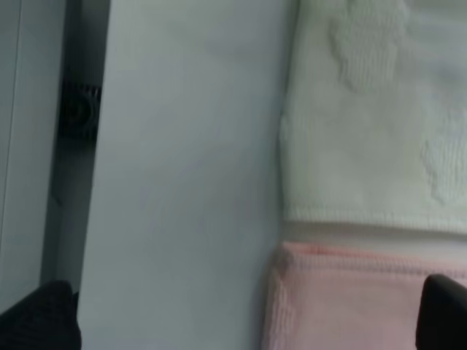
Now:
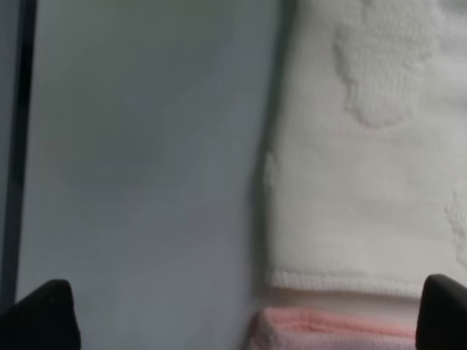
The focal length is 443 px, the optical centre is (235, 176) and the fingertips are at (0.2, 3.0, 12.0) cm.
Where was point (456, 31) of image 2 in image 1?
[418, 21]
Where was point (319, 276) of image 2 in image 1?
[325, 211]
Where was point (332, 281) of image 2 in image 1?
[334, 214]
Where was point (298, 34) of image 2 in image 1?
[301, 27]
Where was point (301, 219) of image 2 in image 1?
[309, 166]
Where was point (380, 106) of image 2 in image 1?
[365, 76]
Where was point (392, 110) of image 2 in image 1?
[374, 79]
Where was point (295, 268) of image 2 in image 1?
[306, 205]
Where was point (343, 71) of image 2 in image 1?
[336, 53]
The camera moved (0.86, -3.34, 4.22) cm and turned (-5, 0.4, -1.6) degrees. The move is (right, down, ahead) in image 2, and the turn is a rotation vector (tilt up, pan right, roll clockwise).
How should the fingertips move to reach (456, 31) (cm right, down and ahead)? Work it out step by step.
In image 1: (418, 21)
Lens distortion: small
Without the rotation = (418, 21) rotated by (5, -0.4, 1.6) degrees = (426, -18)
Disparity in y = -18 - 31 = -49 px
Pixels from centre = -18 - 176 = -194 px
Depth = (focal length * move down - pixels from centre * move ahead) / disparity = (443 * (-3.34) - (-194) * 4.22) / (-49) = (-1479.62 - (-818.68)) / (-49) = -660.94 / (-49) = 13.5 cm
Right of the camera ≈ 6.6 cm
Down from the camera ≈ -4.3 cm
From the fingertips = (right, down, depth) - fingertips = (6.6, -4.3, 13.5) - (0.2, 3.0, 12.0) = (6.4, -7.3, 1.5) cm
Is that point where the fingertips would close? no
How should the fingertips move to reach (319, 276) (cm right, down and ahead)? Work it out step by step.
In image 1: (325, 211)
Lens distortion: small
Without the rotation = (325, 211) rotated by (5, -0.4, 1.6) degrees = (321, 175)
Disparity in y = 175 - 276 = -101 px
Pixels from centre = 175 - 176 = -1 px
Depth = (focal length * move down - pixels from centre * move ahead) / disparity = (443 * (-3.34) - (-1) * 4.22) / (-101) = (-1479.62 - (-4.22)) / (-101) = -1475.4 / (-101) = 14.6 cm
Right of the camera = (x - centre x) * depth / focal length = (319 - 235) * 14.6 / 443 = 2.8 cm
Down from the camera = (y - centre y) * depth / focal length = (276 - 176) * 14.6 / 443 = 3.3 cm
From the fingertips = (right, down, depth) - fingertips = (2.8, 3.3, 14.6) - (0.2, 3.0, 12.0) = (2.6, 0.3, 2.6) cm
Is that point where the fingertips would close? no
